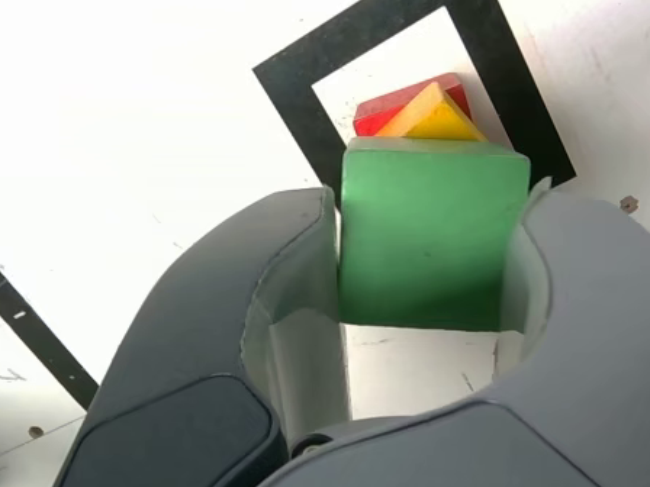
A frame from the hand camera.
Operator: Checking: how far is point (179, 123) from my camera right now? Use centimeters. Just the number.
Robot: 24.8
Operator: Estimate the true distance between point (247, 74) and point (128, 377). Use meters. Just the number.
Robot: 0.183
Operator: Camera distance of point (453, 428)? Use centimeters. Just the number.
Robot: 6.1
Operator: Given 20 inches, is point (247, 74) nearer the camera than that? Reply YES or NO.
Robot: YES
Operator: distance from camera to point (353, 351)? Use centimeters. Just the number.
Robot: 28.4
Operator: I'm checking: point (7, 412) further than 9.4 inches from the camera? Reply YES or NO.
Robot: YES
